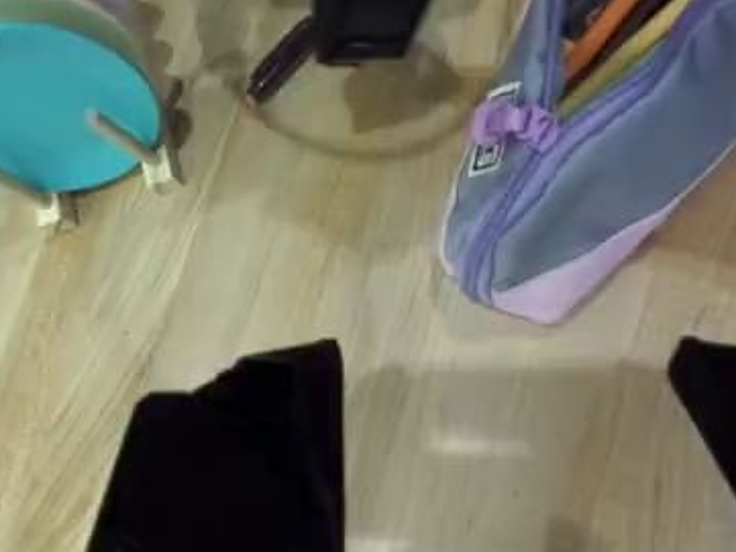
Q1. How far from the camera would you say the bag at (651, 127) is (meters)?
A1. 0.281 m

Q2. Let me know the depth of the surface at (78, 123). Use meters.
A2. 0.369 m

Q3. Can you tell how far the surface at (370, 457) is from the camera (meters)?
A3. 0.349 m

